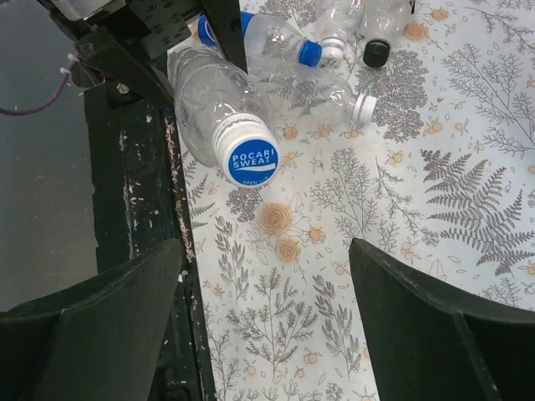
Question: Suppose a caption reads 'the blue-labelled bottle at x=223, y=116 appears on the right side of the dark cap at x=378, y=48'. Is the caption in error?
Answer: yes

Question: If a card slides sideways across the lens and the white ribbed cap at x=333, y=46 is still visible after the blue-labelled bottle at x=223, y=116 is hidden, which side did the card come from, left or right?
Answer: left

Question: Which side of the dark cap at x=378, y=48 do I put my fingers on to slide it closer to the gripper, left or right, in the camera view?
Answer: right

